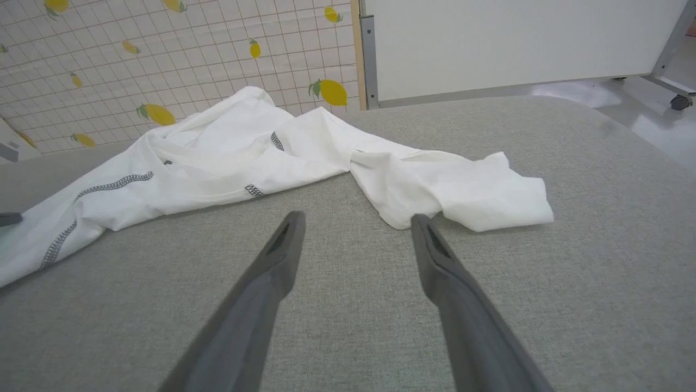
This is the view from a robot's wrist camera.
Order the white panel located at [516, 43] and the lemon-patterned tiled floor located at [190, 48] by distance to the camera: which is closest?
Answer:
the lemon-patterned tiled floor
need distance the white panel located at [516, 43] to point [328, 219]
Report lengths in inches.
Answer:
about 43.4 inches
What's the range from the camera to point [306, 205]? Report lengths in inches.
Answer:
about 9.4 inches
